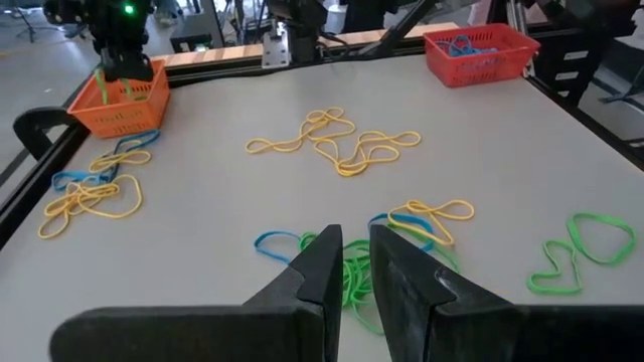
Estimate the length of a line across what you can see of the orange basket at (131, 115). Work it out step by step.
Physical size: about 15.3 cm
Opposite edges: (70, 113), (169, 91)
Size in pixels = sqrt((169 - 70)^2 + (113 - 91)^2) = 101 px
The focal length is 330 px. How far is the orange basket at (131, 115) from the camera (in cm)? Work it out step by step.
Depth = focal length * physical size / size in pixels = 330 * 15.3 / 101 = 50.0 cm
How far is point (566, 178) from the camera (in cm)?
36.9
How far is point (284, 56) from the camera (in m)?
0.631
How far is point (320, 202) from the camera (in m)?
0.370
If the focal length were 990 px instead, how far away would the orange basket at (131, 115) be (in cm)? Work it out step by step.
Depth = focal length * physical size / size in pixels = 990 * 15.3 / 101 = 150.0 cm
